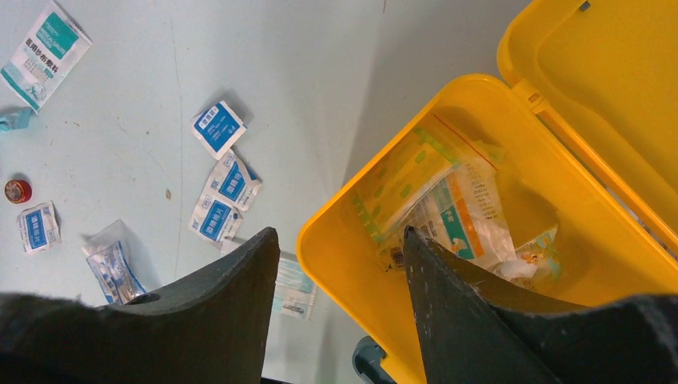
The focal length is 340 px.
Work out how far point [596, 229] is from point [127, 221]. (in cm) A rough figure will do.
Roughly 43 centimetres
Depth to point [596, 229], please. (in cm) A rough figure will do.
Roughly 25 centimetres
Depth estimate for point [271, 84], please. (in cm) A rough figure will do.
Roughly 33 centimetres
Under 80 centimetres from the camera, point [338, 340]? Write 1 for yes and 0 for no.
1
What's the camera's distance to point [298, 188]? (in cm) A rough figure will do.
Roughly 33 centimetres
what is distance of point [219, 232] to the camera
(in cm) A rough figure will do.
Roughly 35 centimetres
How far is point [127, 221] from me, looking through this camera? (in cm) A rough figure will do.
Roughly 36 centimetres
